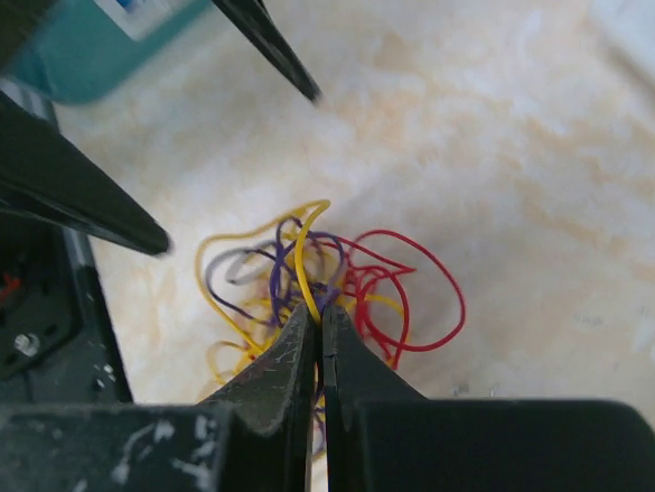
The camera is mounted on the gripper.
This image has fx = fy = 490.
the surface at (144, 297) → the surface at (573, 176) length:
0.256 m
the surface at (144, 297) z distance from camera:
0.309 m
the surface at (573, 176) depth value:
0.231 m
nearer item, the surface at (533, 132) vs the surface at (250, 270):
the surface at (533, 132)
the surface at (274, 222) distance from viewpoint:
0.290 m
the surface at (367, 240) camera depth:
0.262 m
